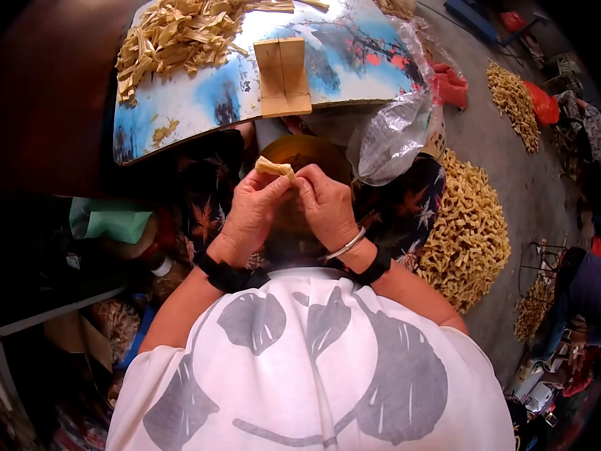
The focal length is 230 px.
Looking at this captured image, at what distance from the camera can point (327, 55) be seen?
0.33m

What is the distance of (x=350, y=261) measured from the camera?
0.31m

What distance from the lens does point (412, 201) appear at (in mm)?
415

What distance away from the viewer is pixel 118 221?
20.97 inches

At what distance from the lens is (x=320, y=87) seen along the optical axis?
323mm

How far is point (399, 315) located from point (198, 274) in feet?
0.84

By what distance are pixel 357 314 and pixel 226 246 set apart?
18.4 cm

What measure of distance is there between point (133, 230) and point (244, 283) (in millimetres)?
500

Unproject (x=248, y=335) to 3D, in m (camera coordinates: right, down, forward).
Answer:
(-0.046, 0.099, 0.188)

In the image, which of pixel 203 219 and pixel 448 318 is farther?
pixel 203 219

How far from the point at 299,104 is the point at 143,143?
0.27 m

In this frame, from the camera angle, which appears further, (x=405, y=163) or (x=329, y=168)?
(x=329, y=168)

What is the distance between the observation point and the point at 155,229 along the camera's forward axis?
26.52 inches

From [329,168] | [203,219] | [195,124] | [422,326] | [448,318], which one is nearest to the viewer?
[422,326]

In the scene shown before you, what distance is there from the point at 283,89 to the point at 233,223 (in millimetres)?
215

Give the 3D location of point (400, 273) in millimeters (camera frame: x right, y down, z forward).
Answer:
(140, 63, 296)

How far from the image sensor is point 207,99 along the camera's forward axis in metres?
0.32

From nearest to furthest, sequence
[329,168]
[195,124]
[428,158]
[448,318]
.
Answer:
[448,318] < [195,124] < [428,158] < [329,168]

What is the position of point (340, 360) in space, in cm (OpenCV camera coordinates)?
(3.5, 11.1, 16.7)

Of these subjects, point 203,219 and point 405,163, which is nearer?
point 405,163

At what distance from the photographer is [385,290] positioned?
295 mm

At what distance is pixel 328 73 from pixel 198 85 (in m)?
0.22

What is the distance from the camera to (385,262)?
0.975 ft
